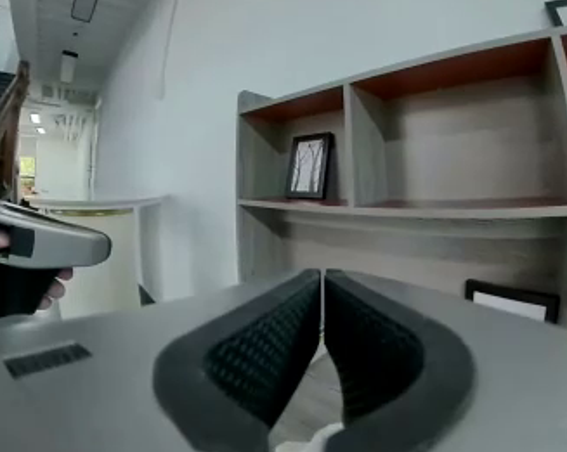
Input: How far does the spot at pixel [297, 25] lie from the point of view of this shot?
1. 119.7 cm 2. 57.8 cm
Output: 2
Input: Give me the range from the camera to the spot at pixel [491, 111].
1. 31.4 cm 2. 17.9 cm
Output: 1
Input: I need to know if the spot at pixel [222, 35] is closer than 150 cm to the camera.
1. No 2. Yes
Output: 2
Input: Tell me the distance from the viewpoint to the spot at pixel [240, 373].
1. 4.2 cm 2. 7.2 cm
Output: 2
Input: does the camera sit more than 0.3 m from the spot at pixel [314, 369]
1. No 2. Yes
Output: 2
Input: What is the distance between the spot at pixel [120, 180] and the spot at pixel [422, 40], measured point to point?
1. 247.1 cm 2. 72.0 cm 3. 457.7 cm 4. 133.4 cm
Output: 1
